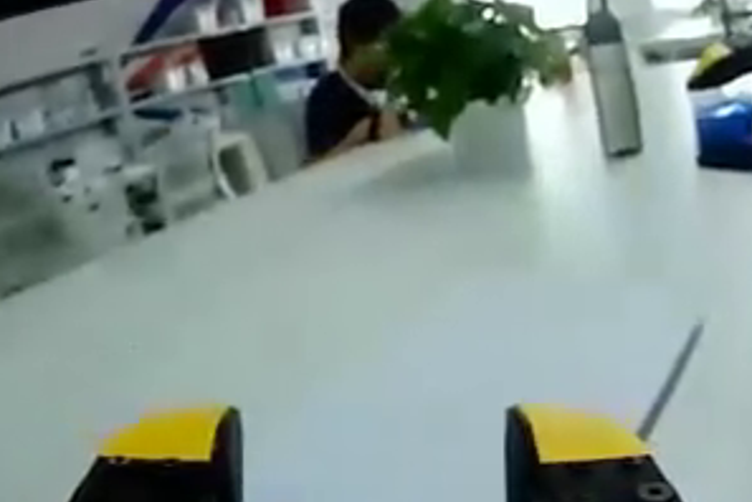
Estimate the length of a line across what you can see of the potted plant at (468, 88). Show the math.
Real span: about 25.6 cm
Opposite edges: (430, 126), (536, 23)
Span in the image = sqrt((536 - 430)^2 + (126 - 23)^2) = 148 px
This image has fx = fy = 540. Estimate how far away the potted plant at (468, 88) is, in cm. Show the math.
Depth = focal length * real span / span in the image = 540 * 25.6 / 148 = 93.4 cm
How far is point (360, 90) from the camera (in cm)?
181.8
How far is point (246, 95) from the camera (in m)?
4.415
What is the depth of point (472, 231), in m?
0.672
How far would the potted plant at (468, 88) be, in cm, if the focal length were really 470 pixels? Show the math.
Depth = focal length * real span / span in the image = 470 * 25.6 / 148 = 81.3 cm
